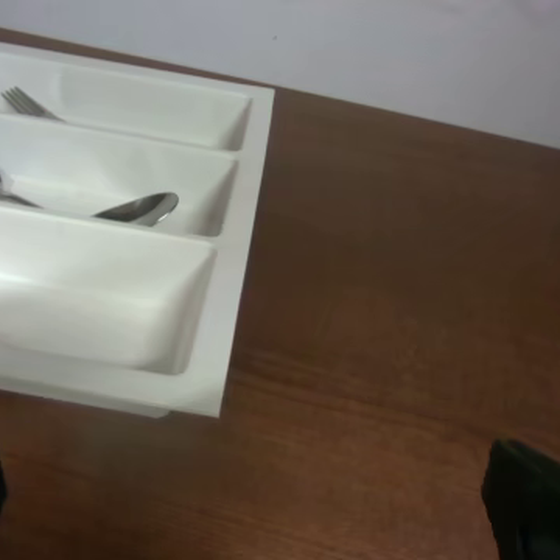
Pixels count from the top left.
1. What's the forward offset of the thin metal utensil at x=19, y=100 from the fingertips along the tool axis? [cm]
40.2cm
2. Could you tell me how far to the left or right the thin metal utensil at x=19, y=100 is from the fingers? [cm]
Left: 19.9cm
